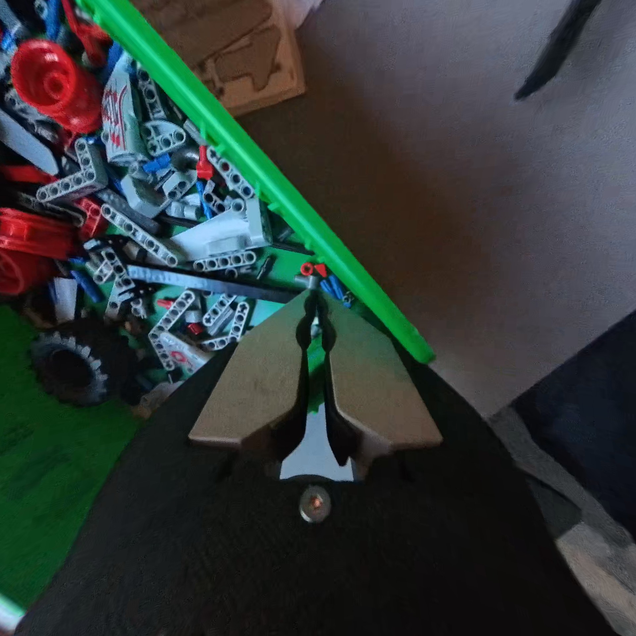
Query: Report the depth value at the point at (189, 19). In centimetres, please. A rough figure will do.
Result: roughly 14 cm
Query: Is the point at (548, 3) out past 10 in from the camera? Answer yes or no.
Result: no
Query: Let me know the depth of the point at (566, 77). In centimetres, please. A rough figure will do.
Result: roughly 13 cm
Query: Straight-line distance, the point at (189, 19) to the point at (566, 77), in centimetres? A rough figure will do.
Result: roughly 19 cm
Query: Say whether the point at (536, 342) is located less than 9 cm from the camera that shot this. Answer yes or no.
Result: no
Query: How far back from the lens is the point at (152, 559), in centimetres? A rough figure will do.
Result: roughly 4 cm
